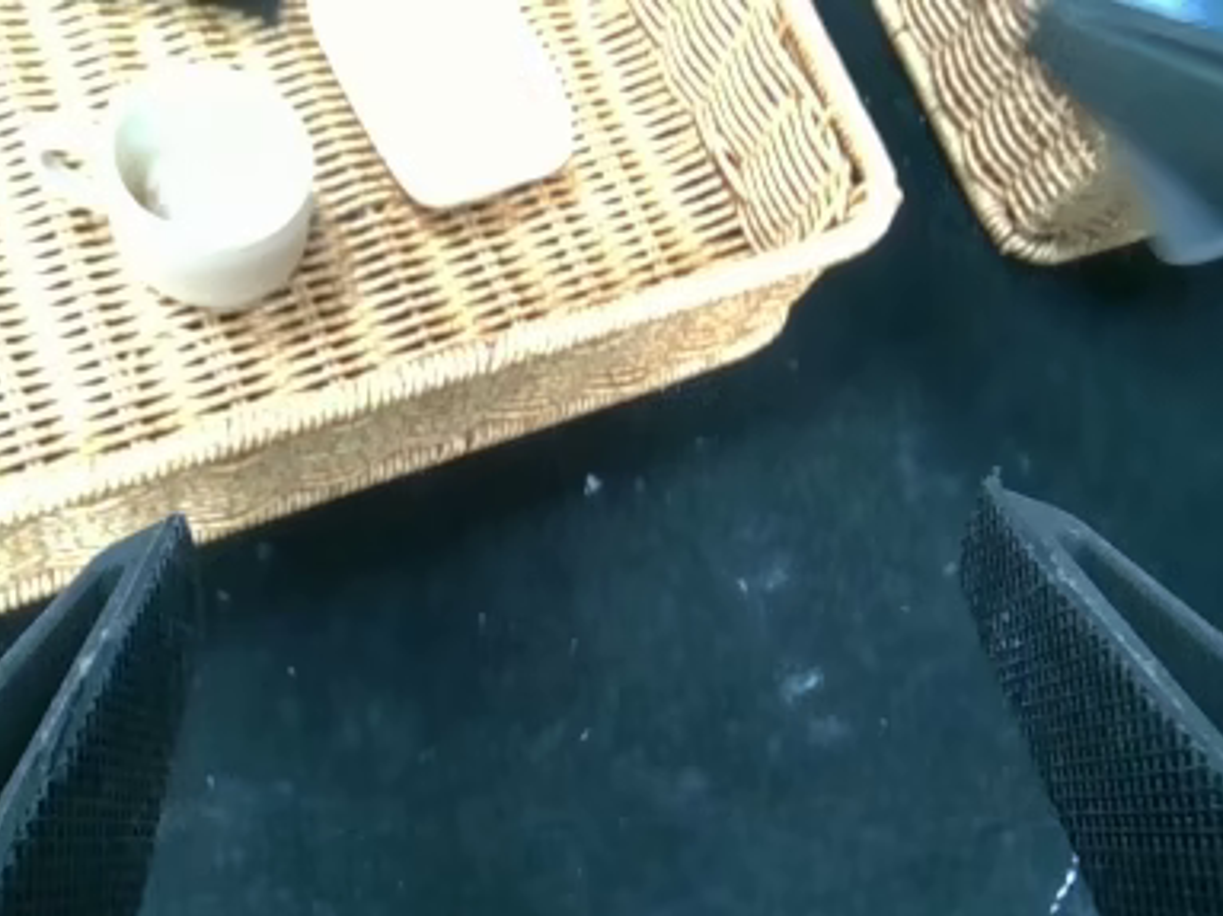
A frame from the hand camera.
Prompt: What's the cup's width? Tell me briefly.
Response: Around 5.6 cm, I'd say.

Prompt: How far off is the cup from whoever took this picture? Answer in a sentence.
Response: The depth is 28.6 cm.

